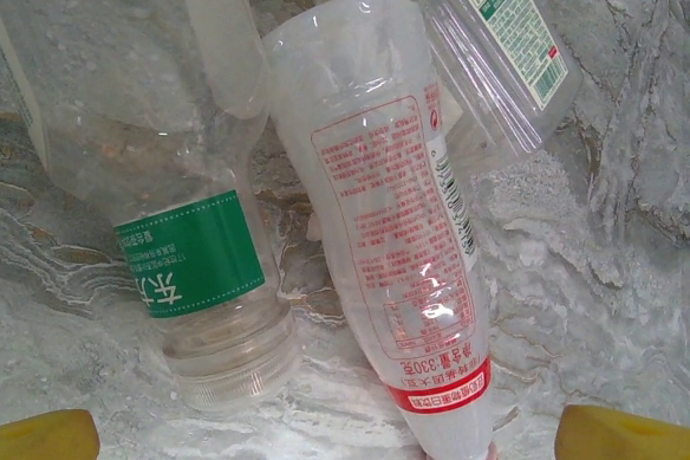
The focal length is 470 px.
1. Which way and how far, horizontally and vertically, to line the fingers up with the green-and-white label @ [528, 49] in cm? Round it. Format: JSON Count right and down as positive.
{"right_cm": 7, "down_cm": -7}
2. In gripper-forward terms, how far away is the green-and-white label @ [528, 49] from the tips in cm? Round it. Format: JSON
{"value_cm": 12}
